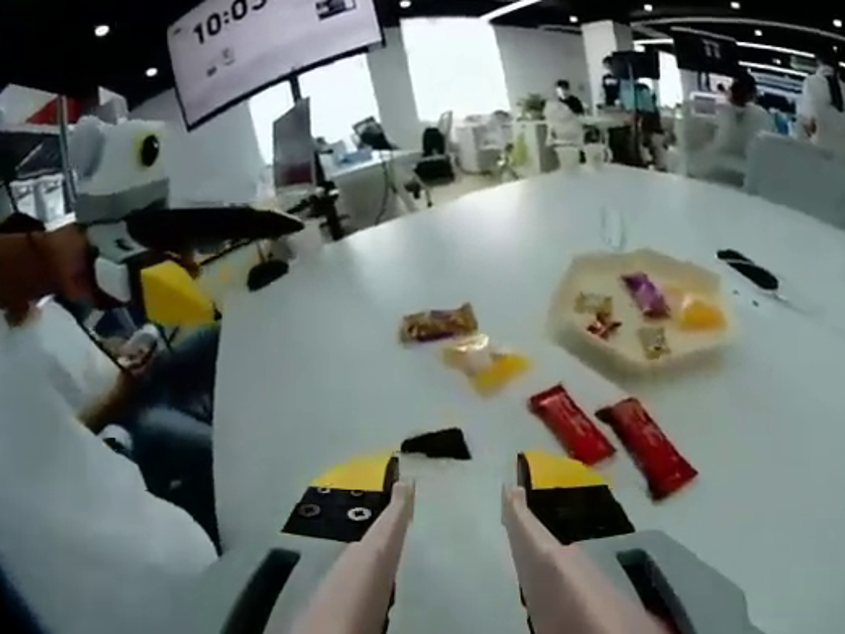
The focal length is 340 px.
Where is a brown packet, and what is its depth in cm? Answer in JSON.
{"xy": [440, 323], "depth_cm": 37.1}
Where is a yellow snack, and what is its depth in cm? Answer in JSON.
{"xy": [488, 364], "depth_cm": 30.5}
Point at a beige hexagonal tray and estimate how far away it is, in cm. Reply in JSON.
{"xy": [574, 328], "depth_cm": 31.5}
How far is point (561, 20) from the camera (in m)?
4.67
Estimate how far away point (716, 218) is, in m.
0.55
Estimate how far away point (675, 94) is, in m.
4.21
